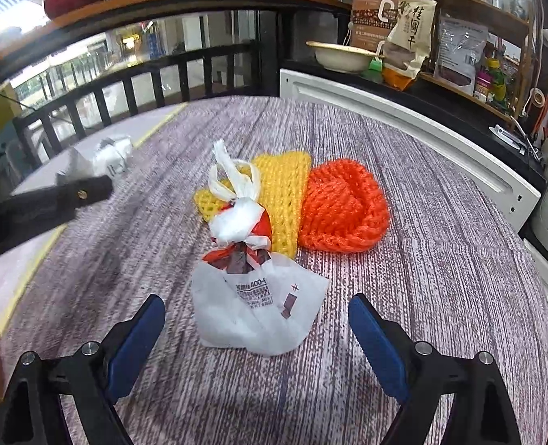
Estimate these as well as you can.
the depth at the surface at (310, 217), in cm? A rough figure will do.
17 cm.
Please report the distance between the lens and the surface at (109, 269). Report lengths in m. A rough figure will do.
0.17 m.
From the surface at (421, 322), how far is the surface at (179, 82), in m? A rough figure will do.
1.33 m.
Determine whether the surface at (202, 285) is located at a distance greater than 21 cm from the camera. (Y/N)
N.
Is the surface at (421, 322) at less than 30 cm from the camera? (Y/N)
Y.
